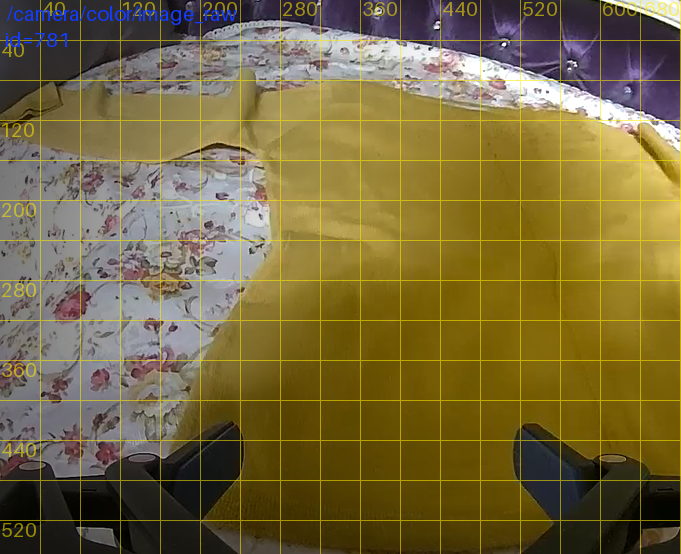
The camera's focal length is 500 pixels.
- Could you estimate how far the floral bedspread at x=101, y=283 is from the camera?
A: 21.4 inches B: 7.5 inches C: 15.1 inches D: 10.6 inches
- D
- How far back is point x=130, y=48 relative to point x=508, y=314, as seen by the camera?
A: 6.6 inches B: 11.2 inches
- B
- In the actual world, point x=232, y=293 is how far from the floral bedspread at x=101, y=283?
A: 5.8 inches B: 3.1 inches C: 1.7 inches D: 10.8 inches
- B
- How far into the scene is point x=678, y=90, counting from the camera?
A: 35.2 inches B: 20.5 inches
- B
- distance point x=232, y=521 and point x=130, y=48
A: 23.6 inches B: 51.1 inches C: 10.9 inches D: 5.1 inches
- A
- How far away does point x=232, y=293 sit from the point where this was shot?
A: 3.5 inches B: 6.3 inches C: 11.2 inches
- C
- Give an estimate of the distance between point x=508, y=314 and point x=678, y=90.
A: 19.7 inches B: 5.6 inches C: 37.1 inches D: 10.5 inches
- A
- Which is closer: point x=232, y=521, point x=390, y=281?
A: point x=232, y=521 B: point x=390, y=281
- A
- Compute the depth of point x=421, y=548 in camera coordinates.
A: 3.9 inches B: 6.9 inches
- B
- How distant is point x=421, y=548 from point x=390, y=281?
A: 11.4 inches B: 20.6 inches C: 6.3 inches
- C
